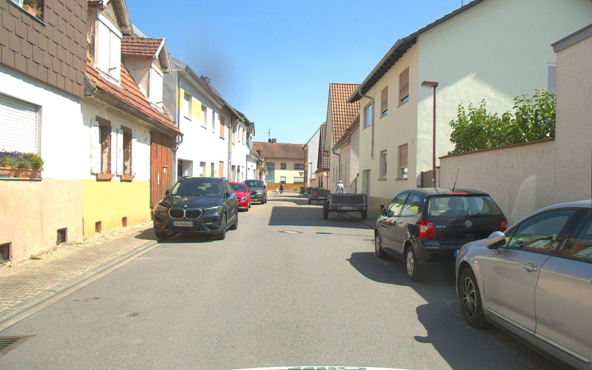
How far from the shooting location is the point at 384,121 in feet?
75.4

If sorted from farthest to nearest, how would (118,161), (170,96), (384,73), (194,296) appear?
(384,73) > (170,96) > (118,161) > (194,296)

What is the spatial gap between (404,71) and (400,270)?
1218cm

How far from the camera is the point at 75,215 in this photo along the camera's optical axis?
10.9m

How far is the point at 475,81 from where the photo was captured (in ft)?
57.4

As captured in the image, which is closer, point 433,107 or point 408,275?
point 408,275

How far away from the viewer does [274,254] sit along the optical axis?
10460 mm

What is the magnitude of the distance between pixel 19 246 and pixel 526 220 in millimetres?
7952

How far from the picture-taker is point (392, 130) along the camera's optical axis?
21.4m

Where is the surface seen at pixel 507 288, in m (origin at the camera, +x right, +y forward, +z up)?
(1.99, 4.80, -0.98)

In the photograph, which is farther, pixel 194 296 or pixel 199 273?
pixel 199 273

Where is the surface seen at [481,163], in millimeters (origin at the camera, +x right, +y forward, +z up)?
(4410, 12161, 424)

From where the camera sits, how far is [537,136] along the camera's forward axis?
10.4 metres

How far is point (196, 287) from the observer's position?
7334 mm

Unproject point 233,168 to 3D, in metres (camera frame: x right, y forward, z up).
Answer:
(-5.43, 40.26, 1.07)

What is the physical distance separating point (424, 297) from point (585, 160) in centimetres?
353

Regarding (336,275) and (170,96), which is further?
(170,96)

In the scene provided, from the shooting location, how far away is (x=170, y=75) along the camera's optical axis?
814 inches

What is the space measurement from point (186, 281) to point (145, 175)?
10036mm

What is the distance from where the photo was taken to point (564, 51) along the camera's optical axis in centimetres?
873

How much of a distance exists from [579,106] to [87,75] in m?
10.0

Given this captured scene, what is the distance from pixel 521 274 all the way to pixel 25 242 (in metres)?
7.99

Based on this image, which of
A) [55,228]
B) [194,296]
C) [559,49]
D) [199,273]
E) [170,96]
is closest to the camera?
[194,296]
